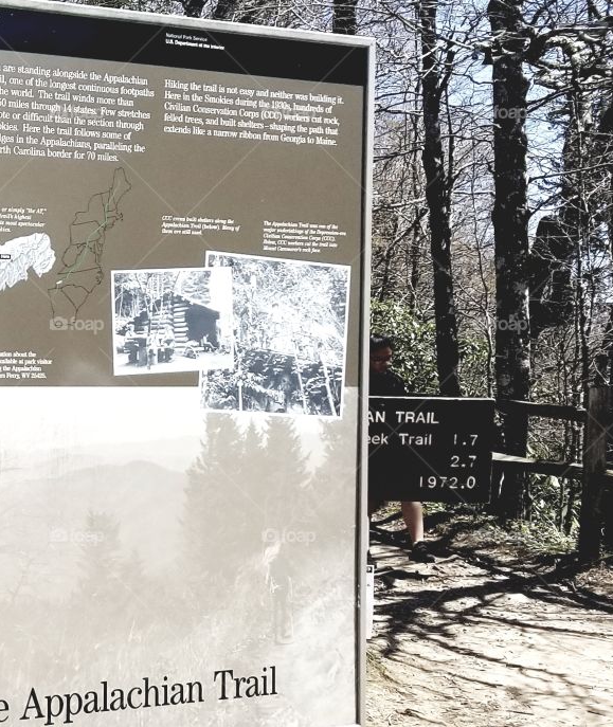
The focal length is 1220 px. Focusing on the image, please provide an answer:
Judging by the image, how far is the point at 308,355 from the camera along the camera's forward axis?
297 centimetres

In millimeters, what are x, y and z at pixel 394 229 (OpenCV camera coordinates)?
(1532, -2345, 21466)

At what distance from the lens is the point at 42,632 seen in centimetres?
266

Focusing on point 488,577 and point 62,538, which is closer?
point 62,538

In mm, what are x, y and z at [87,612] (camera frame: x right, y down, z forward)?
(-490, 556, 2701)

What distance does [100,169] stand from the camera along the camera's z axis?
2.71m

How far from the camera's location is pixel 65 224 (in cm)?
267

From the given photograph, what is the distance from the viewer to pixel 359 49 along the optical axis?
10.0ft

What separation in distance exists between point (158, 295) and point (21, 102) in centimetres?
52

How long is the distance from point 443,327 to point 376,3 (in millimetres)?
6610

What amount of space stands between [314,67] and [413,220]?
69.9 feet

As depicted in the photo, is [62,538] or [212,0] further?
[212,0]

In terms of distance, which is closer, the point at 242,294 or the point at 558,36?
the point at 242,294

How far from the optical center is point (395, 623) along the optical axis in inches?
351

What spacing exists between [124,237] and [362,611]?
43.2 inches

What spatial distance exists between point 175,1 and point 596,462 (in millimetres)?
5723

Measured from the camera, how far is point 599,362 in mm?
11725

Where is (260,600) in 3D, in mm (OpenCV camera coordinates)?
(-108, 564, 2885)

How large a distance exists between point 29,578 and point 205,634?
1.47 ft

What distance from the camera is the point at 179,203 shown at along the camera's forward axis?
9.19 ft

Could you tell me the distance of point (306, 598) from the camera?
116 inches

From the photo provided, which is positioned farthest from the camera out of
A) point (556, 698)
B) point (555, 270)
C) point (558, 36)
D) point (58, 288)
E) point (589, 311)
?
point (555, 270)

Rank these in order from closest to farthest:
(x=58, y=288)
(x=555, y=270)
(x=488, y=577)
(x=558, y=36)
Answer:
(x=58, y=288)
(x=558, y=36)
(x=488, y=577)
(x=555, y=270)
